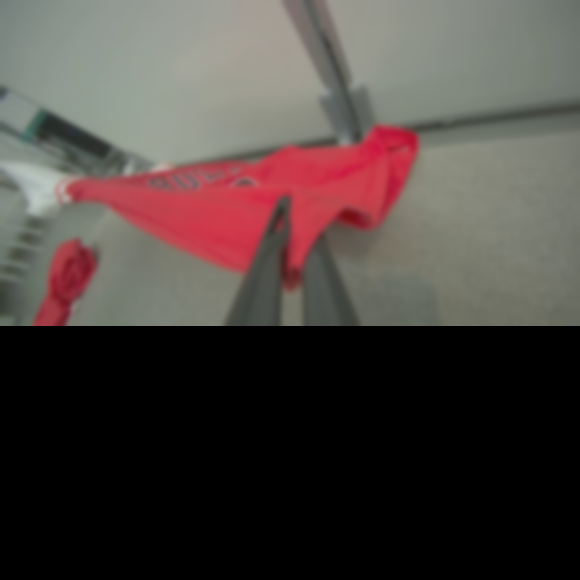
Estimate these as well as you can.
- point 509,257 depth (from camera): 15 centimeters.
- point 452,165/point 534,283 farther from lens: Point 452,165.
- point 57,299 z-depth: 38 centimeters.
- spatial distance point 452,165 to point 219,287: 27 centimeters.
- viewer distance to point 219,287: 25 centimeters.
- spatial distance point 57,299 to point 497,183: 67 centimeters.
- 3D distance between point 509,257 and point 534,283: 2 centimeters.
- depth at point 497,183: 18 centimeters.
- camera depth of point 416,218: 19 centimeters.
